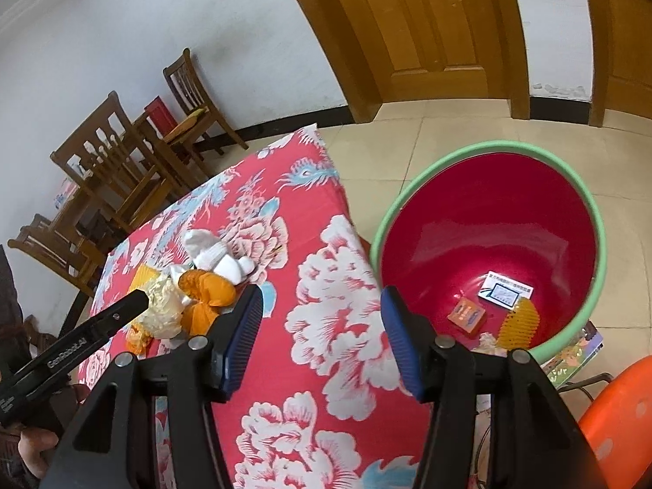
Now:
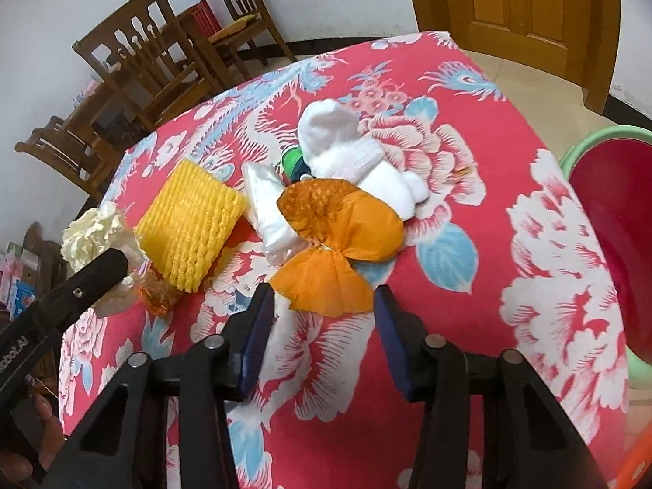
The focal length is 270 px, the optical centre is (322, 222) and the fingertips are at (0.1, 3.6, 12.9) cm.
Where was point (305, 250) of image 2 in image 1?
[194, 305]
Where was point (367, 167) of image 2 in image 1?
[216, 260]
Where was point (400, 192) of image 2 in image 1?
[233, 270]
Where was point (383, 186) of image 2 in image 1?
[224, 268]
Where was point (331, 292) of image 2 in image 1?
[204, 323]
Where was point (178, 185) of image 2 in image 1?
[140, 280]
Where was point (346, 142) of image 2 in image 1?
[206, 249]
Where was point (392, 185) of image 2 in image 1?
[229, 267]
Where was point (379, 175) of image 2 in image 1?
[223, 263]
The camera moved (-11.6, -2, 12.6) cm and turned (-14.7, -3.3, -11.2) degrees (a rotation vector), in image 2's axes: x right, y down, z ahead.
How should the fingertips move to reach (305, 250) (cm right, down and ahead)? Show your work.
Match in image 1: (194, 305)
Lens distortion: too large to triangulate
Depth by eye ≈ 13.7 cm
Right of the camera = (x − centre x) × depth ÷ focal length = (305 − 322) × 13.7 ÷ 270 = -0.9 cm
Down from the camera = (y − centre y) × depth ÷ focal length = (250 − 222) × 13.7 ÷ 270 = 1.4 cm
From the fingertips = (right, down, depth) − fingertips = (-0.9, 1.4, 13.7) − (0.1, 3.6, 12.9) = (-1.0, -2.2, 0.8) cm
Would the fingertips close on that exact spot? no
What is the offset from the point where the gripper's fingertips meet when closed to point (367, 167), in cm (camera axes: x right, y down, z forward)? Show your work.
Match in image 1: (216, 260)
Lens distortion: too large to triangulate
Depth by eye ≈ 13.8 cm
Right of the camera = (x − centre x) × depth ÷ focal length = (367 − 322) × 13.8 ÷ 270 = 2.3 cm
Down from the camera = (y − centre y) × depth ÷ focal length = (167 − 222) × 13.8 ÷ 270 = -2.8 cm
From the fingertips = (right, down, depth) − fingertips = (2.3, -2.8, 13.8) − (0.1, 3.6, 12.9) = (2.2, -6.4, 0.9) cm
Would the fingertips close on that exact spot? no
